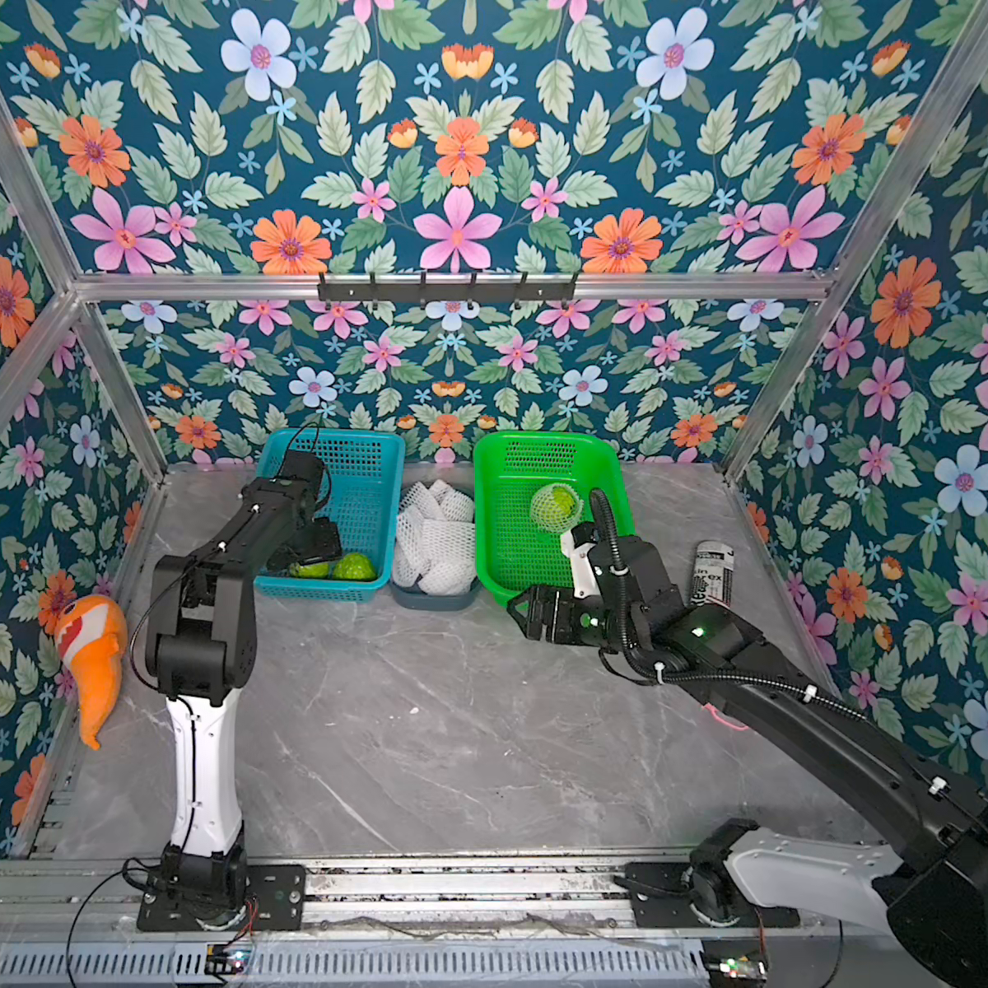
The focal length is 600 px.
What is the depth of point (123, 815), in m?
0.819
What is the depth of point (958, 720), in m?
0.771
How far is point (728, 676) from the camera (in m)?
0.515
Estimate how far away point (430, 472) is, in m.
1.223
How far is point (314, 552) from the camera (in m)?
0.943
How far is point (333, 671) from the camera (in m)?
0.954
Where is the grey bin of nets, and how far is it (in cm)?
(406, 598), 101.1 cm
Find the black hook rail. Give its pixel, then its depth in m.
(422, 291), 0.935 m
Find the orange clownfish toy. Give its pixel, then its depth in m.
(93, 657), 0.884 m
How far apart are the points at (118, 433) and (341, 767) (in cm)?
74.6
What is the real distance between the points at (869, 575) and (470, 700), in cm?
63.3
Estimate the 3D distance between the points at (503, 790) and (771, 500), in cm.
76.1
